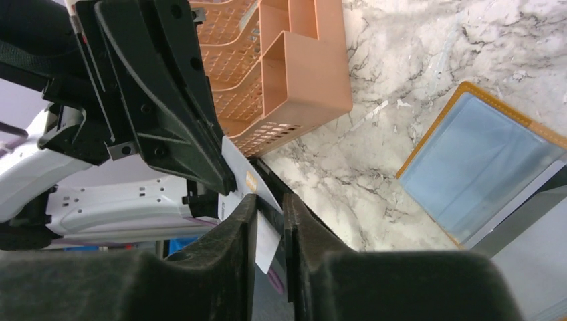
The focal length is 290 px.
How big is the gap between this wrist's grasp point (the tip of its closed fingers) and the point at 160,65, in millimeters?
99

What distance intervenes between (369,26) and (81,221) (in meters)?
0.48

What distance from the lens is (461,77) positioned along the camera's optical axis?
23.1 cm

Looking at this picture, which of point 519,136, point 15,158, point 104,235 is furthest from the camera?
point 104,235

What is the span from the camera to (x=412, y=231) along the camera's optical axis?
10.56 inches

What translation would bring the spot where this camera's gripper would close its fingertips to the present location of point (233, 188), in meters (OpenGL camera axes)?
(-0.022, 0.004, -0.010)

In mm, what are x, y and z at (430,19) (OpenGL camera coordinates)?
(130, 129, -258)

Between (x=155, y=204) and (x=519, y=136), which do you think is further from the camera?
(x=155, y=204)

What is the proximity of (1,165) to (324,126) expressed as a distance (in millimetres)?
374

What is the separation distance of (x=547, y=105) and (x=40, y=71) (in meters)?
0.35

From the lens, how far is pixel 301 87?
313 millimetres

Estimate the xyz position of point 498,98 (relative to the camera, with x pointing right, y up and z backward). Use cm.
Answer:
(15.4, 4.6, -20.8)

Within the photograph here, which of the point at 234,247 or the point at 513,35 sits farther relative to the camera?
the point at 513,35

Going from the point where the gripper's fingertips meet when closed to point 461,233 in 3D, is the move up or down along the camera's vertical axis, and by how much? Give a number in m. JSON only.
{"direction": "down", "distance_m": 0.036}

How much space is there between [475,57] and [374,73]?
0.11 metres

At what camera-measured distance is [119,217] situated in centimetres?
44.2

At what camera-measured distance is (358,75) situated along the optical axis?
0.34 meters

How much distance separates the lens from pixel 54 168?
1.013ft

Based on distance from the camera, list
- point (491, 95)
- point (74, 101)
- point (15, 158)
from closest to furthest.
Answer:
point (491, 95) < point (74, 101) < point (15, 158)

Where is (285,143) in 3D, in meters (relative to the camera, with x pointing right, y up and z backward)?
(0.000, 0.032, -0.490)

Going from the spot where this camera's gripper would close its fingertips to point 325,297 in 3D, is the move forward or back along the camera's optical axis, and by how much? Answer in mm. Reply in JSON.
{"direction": "back", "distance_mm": 113}

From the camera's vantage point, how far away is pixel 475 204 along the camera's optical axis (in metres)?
0.21

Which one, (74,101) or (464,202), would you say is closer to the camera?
(464,202)

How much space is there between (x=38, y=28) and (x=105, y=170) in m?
0.55

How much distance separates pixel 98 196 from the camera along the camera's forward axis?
434 mm

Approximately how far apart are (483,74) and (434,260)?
0.786 ft

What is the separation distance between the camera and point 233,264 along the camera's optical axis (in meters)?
0.07
